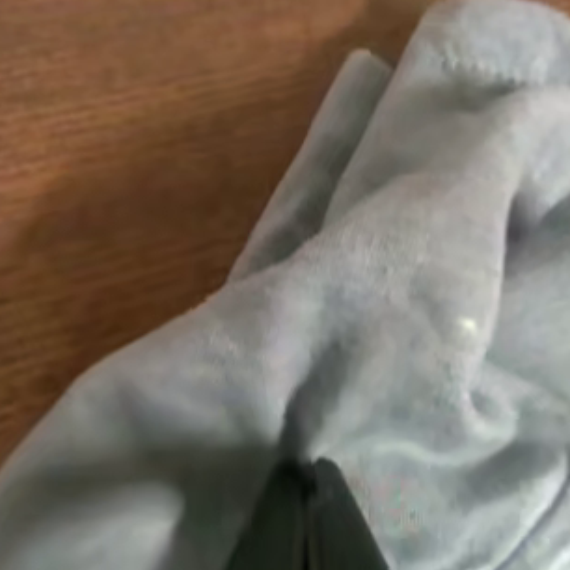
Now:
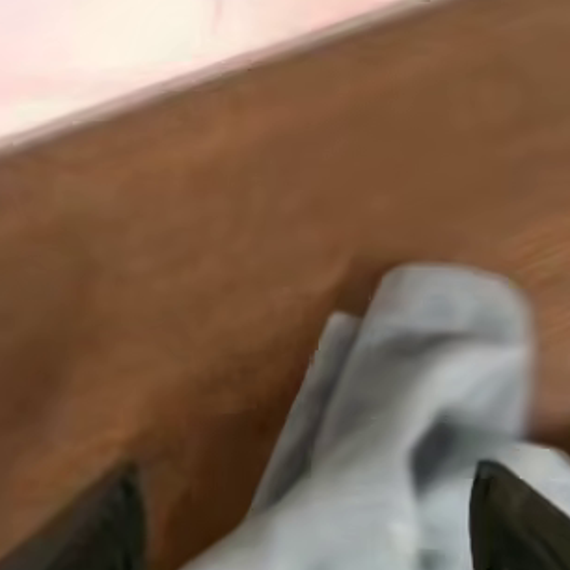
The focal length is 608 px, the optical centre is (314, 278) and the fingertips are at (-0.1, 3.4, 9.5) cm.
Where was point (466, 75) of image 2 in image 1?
out of view
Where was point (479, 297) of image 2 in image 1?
[561, 41]
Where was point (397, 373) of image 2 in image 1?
[451, 127]
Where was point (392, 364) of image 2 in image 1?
[441, 117]
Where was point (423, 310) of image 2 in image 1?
[489, 49]
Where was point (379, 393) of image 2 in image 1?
[423, 150]
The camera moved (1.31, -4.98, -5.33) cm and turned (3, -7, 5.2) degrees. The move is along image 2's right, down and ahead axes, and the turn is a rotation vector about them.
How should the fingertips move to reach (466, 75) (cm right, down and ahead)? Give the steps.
Match in image 1: out of view, so can't triangulate
Estimated depth ≈ 20.0 cm
Right of the camera = (x - centre x) * depth / focal length = (466 - 314) * 20.0 / 608 = 5.0 cm
Down from the camera = (y - centre y) * depth / focal length = (75 - 278) * 20.0 / 608 = -6.7 cm
Offset = (right, down, depth) - fingertips = (5.0, -6.7, 20.0) - (-0.1, 3.4, 9.5) = (5.1, -10.1, 10.5) cm
If I closed now, would that point be between the fingertips? no
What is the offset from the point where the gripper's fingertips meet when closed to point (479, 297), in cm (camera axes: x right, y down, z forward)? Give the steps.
Match in image 1: (561, 41)
Lens distortion: small
Corrected for the turn = (561, 41) rotated by (-3, 7, -5.2) degrees = (624, 39)
Parallax in y = 39 - 297 = -258 px
Pixels from centre = 39 - 278 = -239 px
Depth = (focal length * move down - pixels from centre * move ahead) / parallax = (608 * (-4.98) - (-239) * (-5.33)) / (-258) = (-3027.84 - 1273.87) / (-258) = -4301.71 / (-258) = 16.7 cm
Right of the camera = (x - centre x) * depth / focal length = (479 - 314) * 16.7 / 608 = 4.5 cm
Down from the camera = (y - centre y) * depth / focal length = (297 - 278) * 16.7 / 608 = 0.5 cm
Offset = (right, down, depth) - fingertips = (4.5, 0.5, 16.7) - (-0.1, 3.4, 9.5) = (4.6, -2.9, 7.2) cm
If I closed now, would that point be between the fingertips? no
